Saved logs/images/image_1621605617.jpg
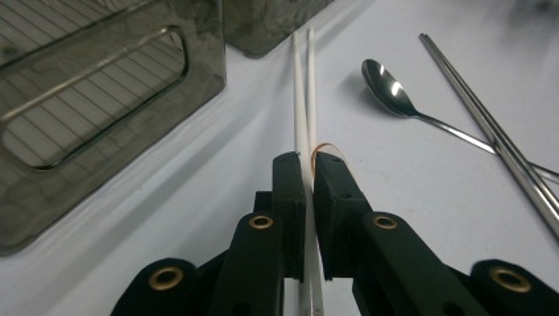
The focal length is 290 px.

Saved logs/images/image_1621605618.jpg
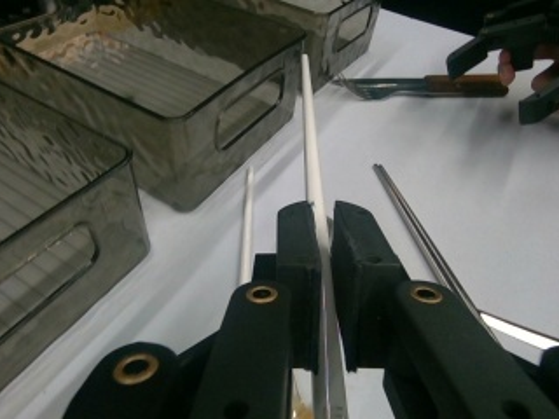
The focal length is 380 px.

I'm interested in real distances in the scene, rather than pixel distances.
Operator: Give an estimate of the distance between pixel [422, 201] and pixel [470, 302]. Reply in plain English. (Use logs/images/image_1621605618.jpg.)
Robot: Roughly 9 cm.
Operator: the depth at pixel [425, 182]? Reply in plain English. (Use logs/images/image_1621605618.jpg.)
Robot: Estimated at 31 cm.
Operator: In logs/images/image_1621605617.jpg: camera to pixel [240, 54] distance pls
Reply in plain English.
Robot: Close to 22 cm.
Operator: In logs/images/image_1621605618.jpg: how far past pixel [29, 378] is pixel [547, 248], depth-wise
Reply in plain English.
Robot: Something like 9 cm.
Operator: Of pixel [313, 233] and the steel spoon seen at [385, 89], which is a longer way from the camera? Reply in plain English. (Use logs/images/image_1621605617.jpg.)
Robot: The steel spoon seen at [385, 89].
